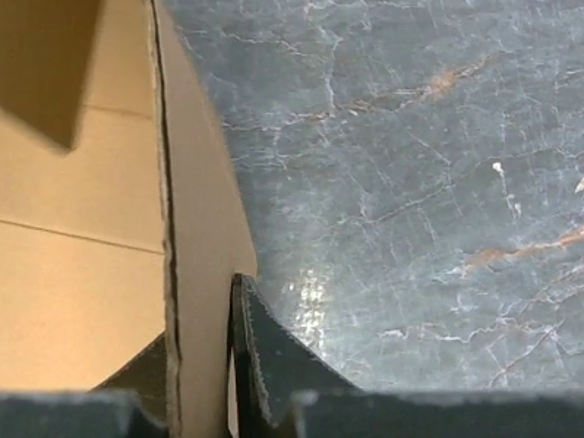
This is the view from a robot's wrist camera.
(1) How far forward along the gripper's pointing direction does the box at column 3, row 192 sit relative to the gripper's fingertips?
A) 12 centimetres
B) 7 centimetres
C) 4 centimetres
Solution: A)
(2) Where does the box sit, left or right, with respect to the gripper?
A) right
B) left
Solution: B)
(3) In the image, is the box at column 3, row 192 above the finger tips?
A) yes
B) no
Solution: A)
